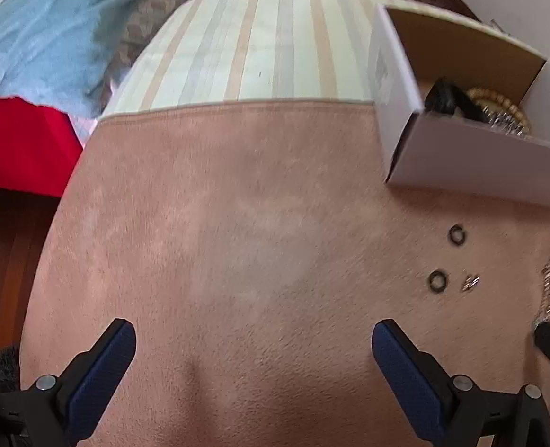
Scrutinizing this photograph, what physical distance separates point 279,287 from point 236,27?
280 millimetres

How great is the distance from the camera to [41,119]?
301mm

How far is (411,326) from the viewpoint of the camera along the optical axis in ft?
0.48

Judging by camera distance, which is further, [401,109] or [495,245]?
[495,245]

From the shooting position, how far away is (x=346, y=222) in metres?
0.17

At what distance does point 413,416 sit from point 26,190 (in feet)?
2.63

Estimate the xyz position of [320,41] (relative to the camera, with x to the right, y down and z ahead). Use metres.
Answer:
(0.048, -0.180, 0.245)

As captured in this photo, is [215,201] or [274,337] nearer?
[274,337]

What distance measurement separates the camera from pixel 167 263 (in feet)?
0.57

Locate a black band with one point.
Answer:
(447, 98)

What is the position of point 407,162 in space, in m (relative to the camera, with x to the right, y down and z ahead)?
(0.077, -0.035, 0.153)

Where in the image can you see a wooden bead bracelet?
(496, 102)

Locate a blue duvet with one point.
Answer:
[37,34]

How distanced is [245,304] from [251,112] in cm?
14.2

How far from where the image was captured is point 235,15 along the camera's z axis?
0.28m

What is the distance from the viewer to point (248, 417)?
0.442 feet

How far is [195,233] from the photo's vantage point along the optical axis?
18.0cm

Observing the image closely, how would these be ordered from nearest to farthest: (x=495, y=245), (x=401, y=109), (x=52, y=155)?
(x=401, y=109)
(x=495, y=245)
(x=52, y=155)

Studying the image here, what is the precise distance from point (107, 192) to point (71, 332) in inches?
4.38

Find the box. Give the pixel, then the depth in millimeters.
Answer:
[487,152], 126 millimeters

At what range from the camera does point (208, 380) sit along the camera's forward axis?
144 millimetres
